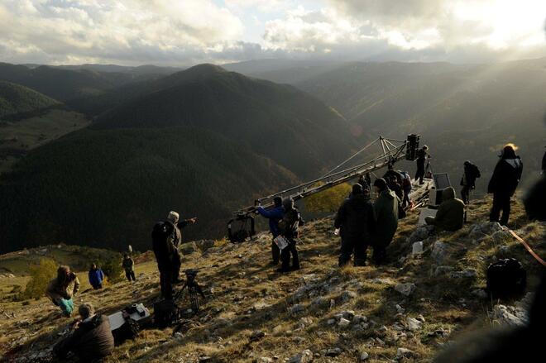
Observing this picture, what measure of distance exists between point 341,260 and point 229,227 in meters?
10.8

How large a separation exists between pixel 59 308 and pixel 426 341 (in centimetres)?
1502

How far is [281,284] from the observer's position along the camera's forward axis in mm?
10664

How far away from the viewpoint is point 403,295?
23.4 ft

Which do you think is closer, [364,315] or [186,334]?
[364,315]

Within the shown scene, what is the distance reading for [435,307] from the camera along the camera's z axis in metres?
6.49

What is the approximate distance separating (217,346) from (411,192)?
52.7 ft

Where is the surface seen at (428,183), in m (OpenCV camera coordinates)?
(10.53, 0.11, 21.81)

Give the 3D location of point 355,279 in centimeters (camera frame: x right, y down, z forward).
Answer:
(217, 260, 853)

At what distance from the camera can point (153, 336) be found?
8.73m

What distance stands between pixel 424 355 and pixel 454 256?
428 cm

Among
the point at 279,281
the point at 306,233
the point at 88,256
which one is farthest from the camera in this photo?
the point at 88,256

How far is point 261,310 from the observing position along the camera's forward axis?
8742 mm

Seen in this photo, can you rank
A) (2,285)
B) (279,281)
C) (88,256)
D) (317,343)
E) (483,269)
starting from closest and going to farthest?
(317,343) < (483,269) < (279,281) < (2,285) < (88,256)

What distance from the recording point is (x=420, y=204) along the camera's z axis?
20.0 metres

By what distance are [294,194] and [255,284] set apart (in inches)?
408

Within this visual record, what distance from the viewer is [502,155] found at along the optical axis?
9867 mm

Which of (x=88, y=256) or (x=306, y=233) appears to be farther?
(x=88, y=256)

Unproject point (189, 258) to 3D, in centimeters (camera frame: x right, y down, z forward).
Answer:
(-656, 607, 2547)

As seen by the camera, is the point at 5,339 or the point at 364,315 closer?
the point at 364,315

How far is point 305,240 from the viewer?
16.7 metres

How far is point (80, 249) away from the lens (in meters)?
67.7

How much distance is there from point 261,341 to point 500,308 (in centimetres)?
437
